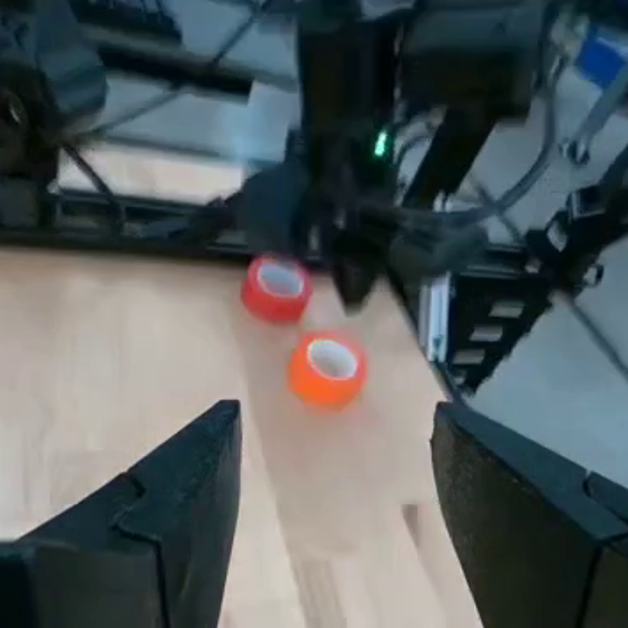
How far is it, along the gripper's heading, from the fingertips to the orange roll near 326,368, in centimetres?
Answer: 32.4
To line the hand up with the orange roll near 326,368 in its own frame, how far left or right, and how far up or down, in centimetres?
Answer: 2.5 to the right / 14.0 down
